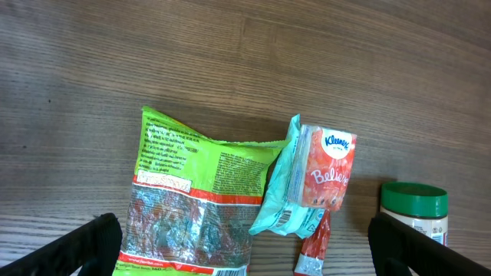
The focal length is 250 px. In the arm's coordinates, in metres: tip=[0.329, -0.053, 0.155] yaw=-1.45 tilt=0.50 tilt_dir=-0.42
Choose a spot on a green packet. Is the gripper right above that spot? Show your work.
Green packet: pixel (200, 175)
Where the gripper would land: (204, 169)
Offset right in the picture ≈ -0.004 m
Offset up in the picture ≈ -0.006 m
Picture right, in the arm's axes = (cos(yaw), sin(yaw)) = (cos(-1.45), sin(-1.45)) = (0.121, -0.993)
Picture up, in the arm's axes = (-sin(yaw), cos(yaw)) = (0.993, 0.121)
Move = offset right × picture right + offset up × picture up = -0.004 × (0.121, -0.993) + (-0.006) × (0.993, 0.121) = (-0.006, 0.003) m
New position = tip + move = (0.329, -0.053) + (-0.006, 0.003) = (0.323, -0.050) m
Length of the move = √((-0.006)² + 0.003²) = 0.007 m
Lined up (within 0.02 m)? 0.007 < 0.02, so yes
